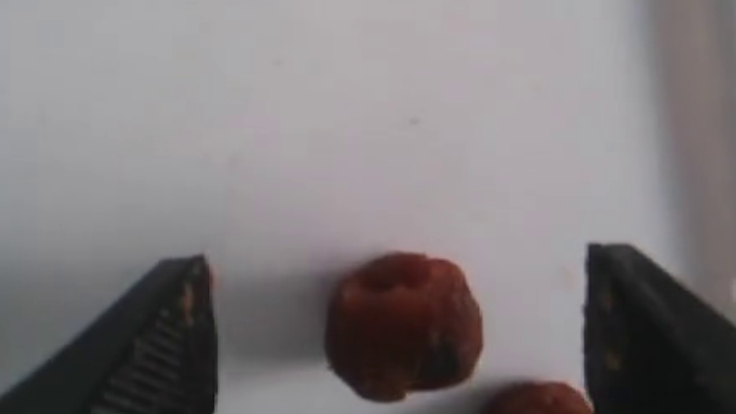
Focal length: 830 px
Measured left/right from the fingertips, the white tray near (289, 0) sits 1.8 cm to the left.
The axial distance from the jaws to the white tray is 3.6 cm.
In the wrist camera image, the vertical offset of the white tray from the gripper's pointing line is 3.7 cm up.
